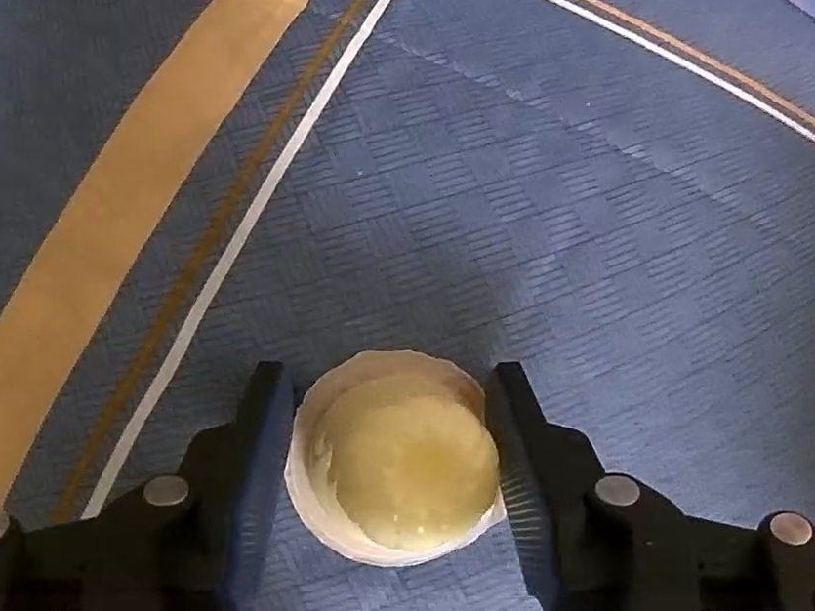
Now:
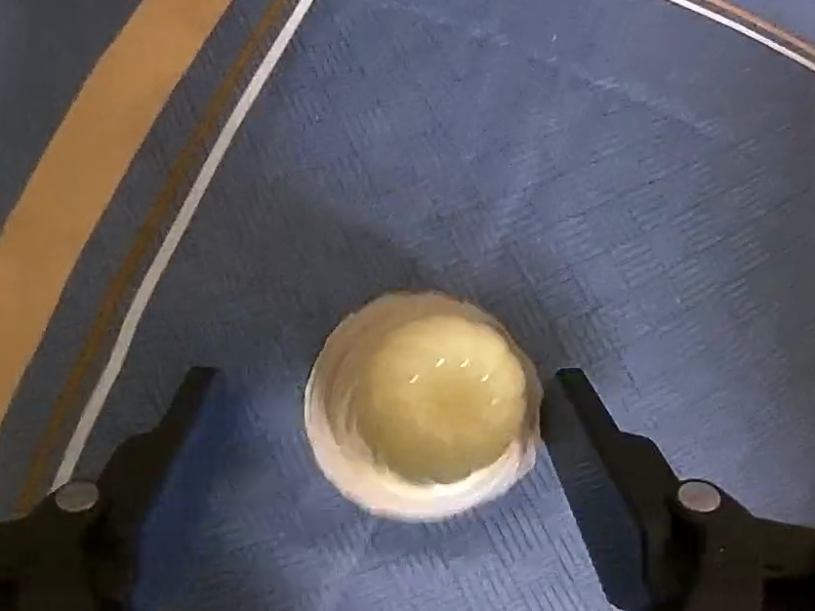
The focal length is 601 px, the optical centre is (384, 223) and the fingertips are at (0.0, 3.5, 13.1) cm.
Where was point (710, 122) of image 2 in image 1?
[728, 193]
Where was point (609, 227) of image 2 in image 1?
[634, 291]
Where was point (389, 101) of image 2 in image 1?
[432, 159]
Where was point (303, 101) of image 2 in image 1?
[346, 153]
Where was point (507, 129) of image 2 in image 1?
[543, 192]
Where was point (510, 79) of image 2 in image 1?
[547, 143]
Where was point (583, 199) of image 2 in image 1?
[611, 263]
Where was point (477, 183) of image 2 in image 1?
[514, 244]
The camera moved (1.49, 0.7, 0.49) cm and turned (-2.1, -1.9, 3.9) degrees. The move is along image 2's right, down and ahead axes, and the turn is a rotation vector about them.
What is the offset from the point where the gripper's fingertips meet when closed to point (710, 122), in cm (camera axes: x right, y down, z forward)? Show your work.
Match in image 1: (728, 193)
Lens distortion: too large to triangulate
Estimated depth ≈ 15.0 cm
Right of the camera ≈ 9.2 cm
Down from the camera ≈ -2.8 cm
From the fingertips = (right, down, depth) − fingertips = (9.2, -2.8, 15.0) − (0.0, 3.5, 13.1) = (9.2, -6.3, 1.9) cm
Would closing now pinch that exact spot? no
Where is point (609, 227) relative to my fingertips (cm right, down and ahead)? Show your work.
Match in image 1: (634, 291)
Lens distortion: too large to triangulate
Estimated depth ≈ 13.7 cm
Right of the camera ≈ 5.4 cm
Down from the camera ≈ 0.1 cm
From the fingertips = (right, down, depth) − fingertips = (5.4, 0.1, 13.7) − (0.0, 3.5, 13.1) = (5.4, -3.4, 0.6) cm
Would closing now pinch that exact spot? no
